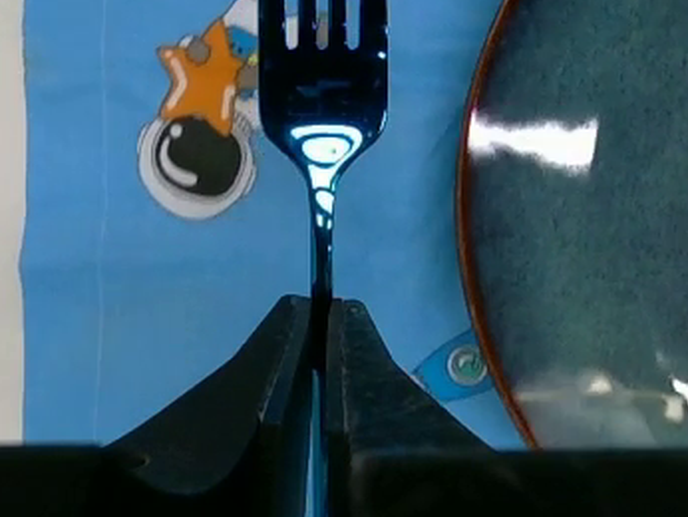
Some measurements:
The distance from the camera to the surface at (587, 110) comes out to 191 millimeters.
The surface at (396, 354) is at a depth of 228 millimeters.
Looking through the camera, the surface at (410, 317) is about 226 millimeters away.
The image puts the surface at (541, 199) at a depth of 193 millimeters.
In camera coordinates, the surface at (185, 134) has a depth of 239 millimeters.
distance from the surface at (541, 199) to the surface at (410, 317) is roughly 54 millimeters
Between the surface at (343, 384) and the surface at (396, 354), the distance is 131 millimeters.
